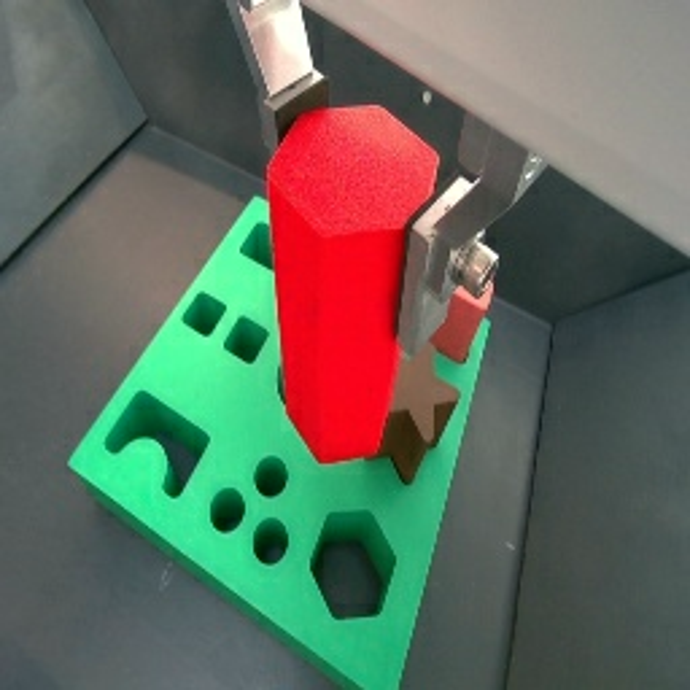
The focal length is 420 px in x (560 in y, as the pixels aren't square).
[request] I'd like the distance from the camera to pixel (424, 650).
A) 28.5 centimeters
B) 13.9 centimeters
C) 6.8 centimeters
[reply] A
[request] What's the straight distance from pixel (335, 650) over to pixel (529, 257)?
A) 11.9 centimeters
B) 19.3 centimeters
C) 31.3 centimeters
D) 50.8 centimeters
[reply] C
[request] how far away is pixel (402, 222) from the camera in this shot
A) 23.2 centimeters
B) 11.5 centimeters
C) 5.7 centimeters
[reply] B
